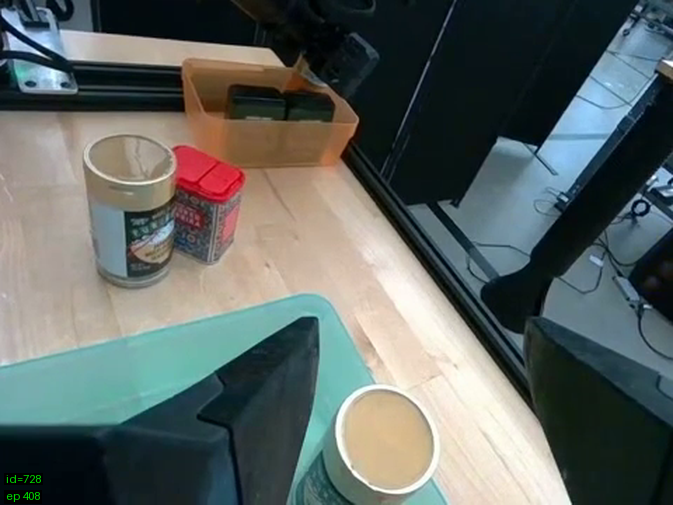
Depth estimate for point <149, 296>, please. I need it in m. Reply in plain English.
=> 0.385 metres or so.
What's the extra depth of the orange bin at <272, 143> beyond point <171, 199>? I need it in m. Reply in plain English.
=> The gap is 0.176 metres.
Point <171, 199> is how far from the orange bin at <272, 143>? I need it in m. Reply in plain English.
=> Roughly 0.201 metres.
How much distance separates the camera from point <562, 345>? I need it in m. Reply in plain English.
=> Depth: 0.083 metres.
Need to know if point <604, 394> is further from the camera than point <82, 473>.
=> yes
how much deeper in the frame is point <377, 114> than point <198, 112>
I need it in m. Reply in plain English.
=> That's about 1.010 metres.
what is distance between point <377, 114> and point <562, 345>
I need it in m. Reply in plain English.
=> Roughly 1.499 metres.
